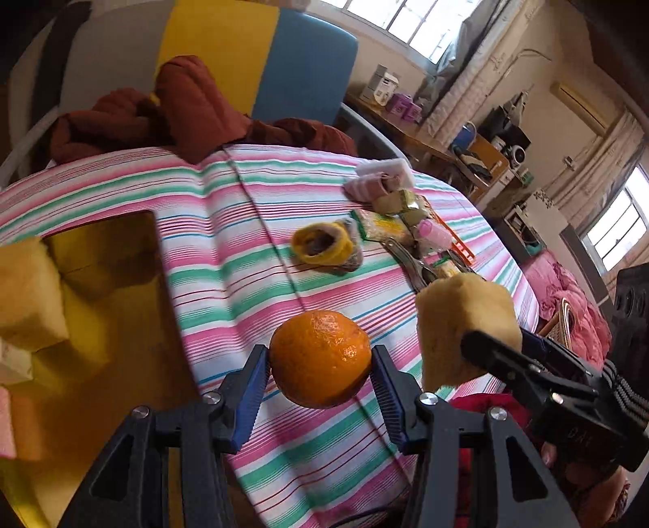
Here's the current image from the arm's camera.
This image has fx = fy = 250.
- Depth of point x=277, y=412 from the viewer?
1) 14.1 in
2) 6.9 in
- 2) 6.9 in
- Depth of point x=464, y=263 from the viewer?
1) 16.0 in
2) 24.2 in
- 1) 16.0 in
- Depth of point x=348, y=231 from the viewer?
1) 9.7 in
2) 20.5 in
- 1) 9.7 in
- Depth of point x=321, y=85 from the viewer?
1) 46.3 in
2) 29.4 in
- 2) 29.4 in
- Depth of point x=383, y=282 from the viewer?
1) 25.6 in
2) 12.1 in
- 2) 12.1 in
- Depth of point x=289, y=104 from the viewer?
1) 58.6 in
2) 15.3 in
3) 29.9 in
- 3) 29.9 in
